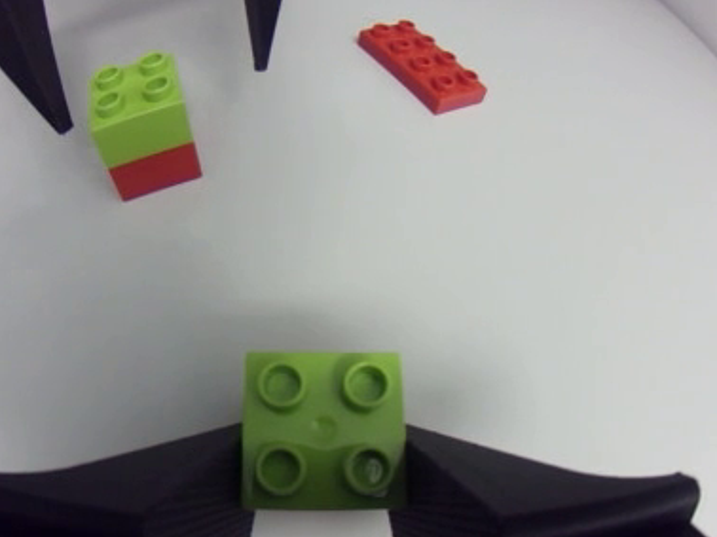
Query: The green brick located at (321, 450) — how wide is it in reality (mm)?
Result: 32 millimetres
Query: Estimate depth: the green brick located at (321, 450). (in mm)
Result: 80 millimetres
